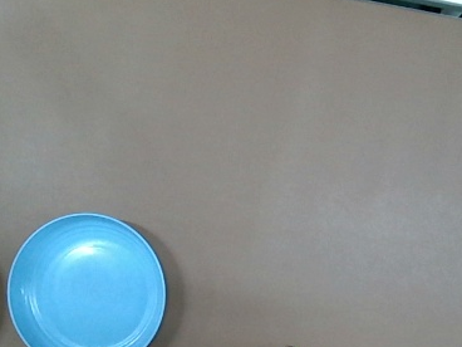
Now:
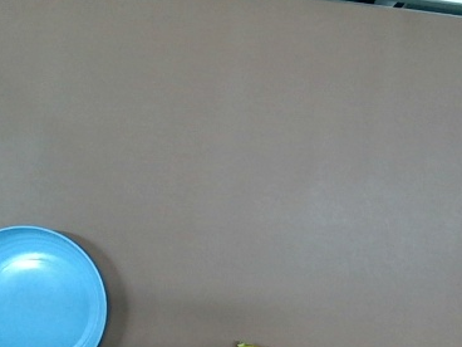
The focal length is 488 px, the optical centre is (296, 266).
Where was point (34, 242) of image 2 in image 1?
[99, 229]
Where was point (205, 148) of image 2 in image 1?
[274, 150]
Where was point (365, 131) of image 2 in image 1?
[438, 145]
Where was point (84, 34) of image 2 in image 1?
[165, 29]
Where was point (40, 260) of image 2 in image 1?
[104, 248]
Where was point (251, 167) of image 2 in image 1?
[319, 173]
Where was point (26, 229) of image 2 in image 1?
[94, 217]
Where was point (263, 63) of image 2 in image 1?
[339, 69]
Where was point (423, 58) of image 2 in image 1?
out of view
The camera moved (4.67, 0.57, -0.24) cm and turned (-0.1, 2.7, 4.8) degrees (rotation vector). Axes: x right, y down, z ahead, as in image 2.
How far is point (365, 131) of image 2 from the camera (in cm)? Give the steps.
Match in image 1: (438, 145)
Lens distortion: small
Without the rotation = (438, 145) rotated by (0.1, -2.7, -4.8) degrees = (403, 135)
Shift in x = 403 - 365 = 38 px
Pixels from centre = 403 - 296 = 107 px
Depth = (focal length · move right - pixels from centre · move ahead) / shift = (488 · 4.67 - 107 · (-0.24)) / 38 = (2278.96 - (-25.68)) / 38 = 2304.64 / 38 = 60.6 cm
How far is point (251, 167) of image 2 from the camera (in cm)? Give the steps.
Match in image 1: (319, 173)
Lens distortion: small
Without the rotation = (319, 173) rotated by (0.1, -2.7, -4.8) degrees = (288, 172)
Shift in x = 288 - 251 = 37 px
Pixels from centre = 288 - 296 = -8 px
Depth = (focal length · move right - pixels from centre · move ahead) / shift = (488 · 4.67 - (-8) · (-0.24)) / 37 = (2278.96 - 1.92) / 37 = 2277.04 / 37 = 61.5 cm
